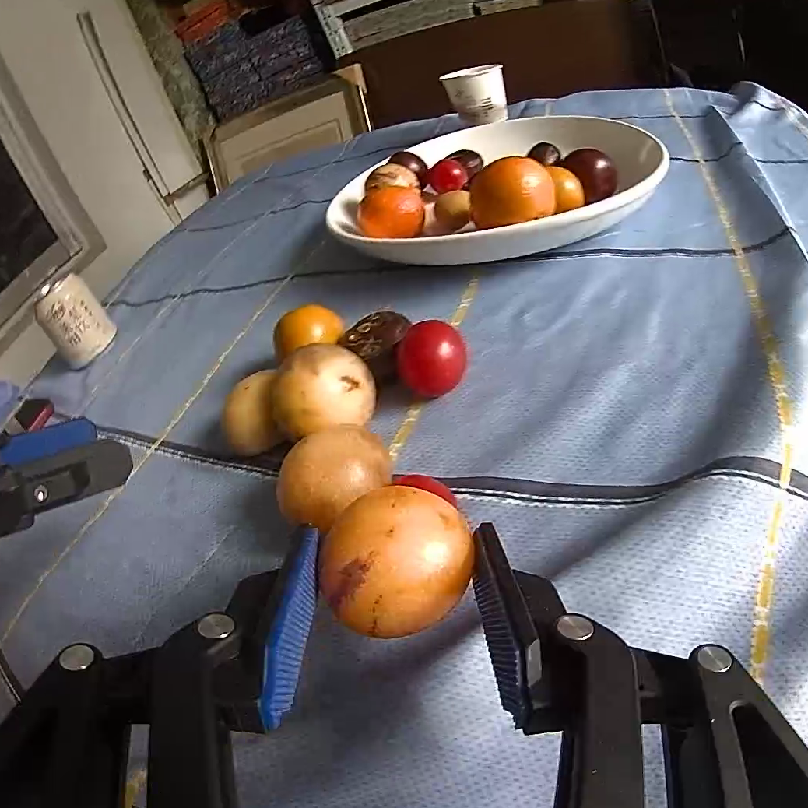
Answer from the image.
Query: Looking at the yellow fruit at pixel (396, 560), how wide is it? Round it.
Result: My estimate is 4 cm.
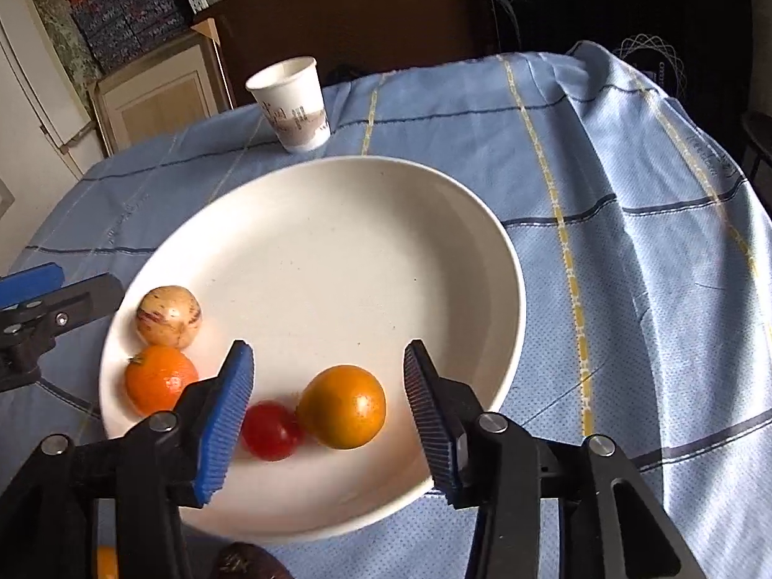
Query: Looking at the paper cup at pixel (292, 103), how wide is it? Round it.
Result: My estimate is 6 cm.
